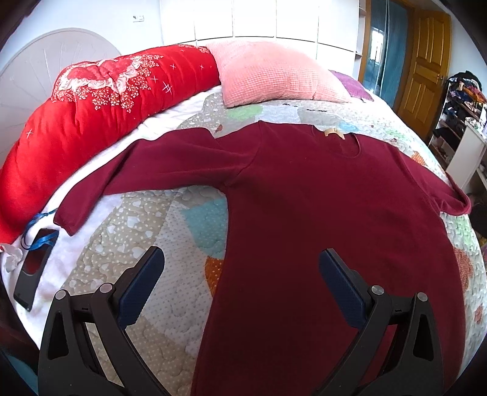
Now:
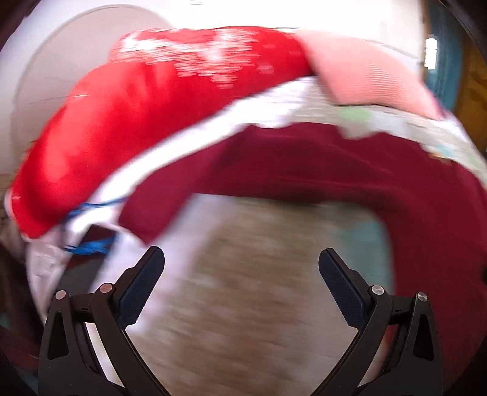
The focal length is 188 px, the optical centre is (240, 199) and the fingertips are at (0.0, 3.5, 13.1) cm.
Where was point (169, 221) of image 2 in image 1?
[87, 215]
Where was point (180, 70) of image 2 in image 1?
[96, 104]
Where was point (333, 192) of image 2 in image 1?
[185, 179]
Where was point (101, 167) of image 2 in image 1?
[48, 185]
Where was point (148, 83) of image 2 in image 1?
[73, 117]
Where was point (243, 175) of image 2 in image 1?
[127, 178]
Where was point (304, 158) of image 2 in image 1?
[164, 159]
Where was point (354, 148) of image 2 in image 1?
[218, 142]
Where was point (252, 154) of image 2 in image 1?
[135, 162]
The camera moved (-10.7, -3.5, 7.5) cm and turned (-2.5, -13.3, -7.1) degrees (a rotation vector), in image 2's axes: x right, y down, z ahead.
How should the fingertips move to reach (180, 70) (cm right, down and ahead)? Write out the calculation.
In image 1: (96, 104)
Lens distortion: too large to triangulate
Estimated depth ≈ 22.2 cm
Right of the camera ≈ -9.0 cm
Down from the camera ≈ -19.3 cm
From the fingertips = (right, down, depth) - fingertips = (-9.0, -19.3, 22.2) - (0.0, 3.5, 13.1) = (-9.0, -22.8, 9.1) cm
Between the fingers? no
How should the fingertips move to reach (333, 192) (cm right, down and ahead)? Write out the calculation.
In image 1: (185, 179)
Lens distortion: too large to triangulate
Estimated depth ≈ 16.5 cm
Right of the camera ≈ 9.0 cm
Down from the camera ≈ -0.7 cm
From the fingertips = (right, down, depth) - fingertips = (9.0, -0.7, 16.5) - (0.0, 3.5, 13.1) = (9.0, -4.2, 3.4) cm
Between the fingers? no
